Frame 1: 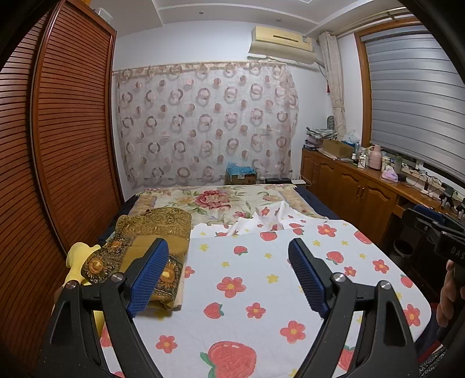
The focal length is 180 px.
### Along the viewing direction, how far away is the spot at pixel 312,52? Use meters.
1.50

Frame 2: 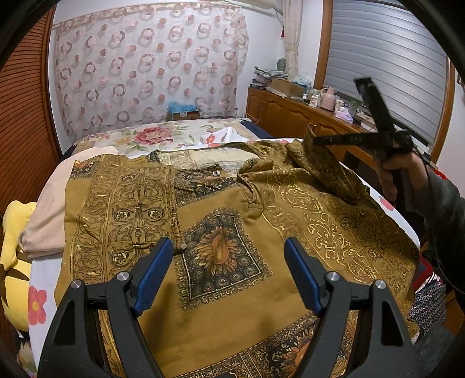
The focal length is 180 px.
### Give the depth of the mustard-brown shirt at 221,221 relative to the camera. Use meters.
0.19

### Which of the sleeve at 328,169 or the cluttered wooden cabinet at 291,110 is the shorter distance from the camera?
sleeve

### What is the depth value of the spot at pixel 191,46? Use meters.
1.41

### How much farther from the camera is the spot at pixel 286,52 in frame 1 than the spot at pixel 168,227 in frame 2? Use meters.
1.33

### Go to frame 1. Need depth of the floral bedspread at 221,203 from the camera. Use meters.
1.26

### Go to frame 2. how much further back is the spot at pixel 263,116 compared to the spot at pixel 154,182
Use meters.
1.70

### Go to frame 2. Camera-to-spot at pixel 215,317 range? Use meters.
0.13

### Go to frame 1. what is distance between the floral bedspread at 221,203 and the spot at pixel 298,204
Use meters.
0.56

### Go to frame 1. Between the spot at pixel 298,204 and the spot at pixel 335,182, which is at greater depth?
spot at pixel 335,182

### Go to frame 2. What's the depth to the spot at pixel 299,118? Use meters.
1.47

